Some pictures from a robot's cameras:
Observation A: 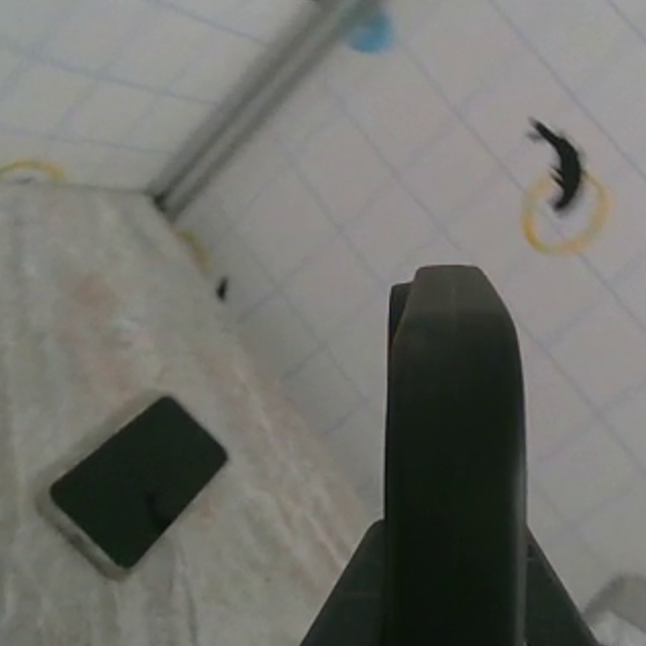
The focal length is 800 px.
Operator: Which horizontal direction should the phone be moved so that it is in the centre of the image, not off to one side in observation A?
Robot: right
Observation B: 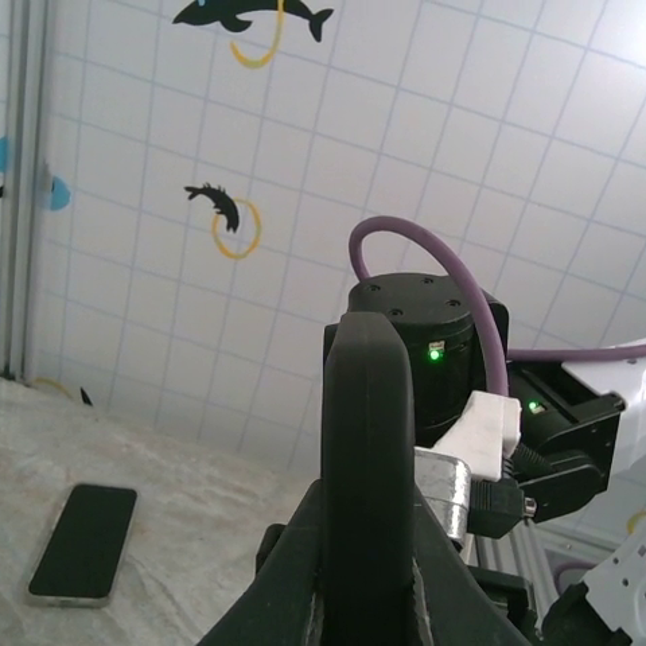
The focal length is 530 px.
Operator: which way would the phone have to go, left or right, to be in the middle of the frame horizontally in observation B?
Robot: right
